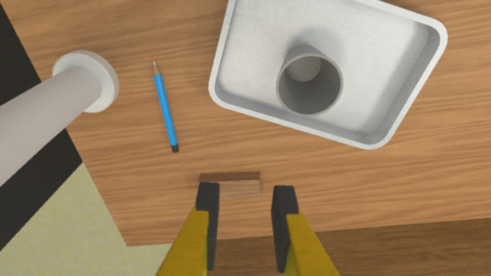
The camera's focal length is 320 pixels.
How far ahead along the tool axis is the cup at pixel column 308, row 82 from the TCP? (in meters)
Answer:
0.319
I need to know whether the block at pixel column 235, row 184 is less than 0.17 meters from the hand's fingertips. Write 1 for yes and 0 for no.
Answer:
0
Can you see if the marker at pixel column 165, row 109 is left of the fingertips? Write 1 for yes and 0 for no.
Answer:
1
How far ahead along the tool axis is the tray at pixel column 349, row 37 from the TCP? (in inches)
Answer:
12.7
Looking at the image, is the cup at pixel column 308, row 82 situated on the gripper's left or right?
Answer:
right
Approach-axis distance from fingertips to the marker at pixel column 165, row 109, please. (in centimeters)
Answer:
33.9
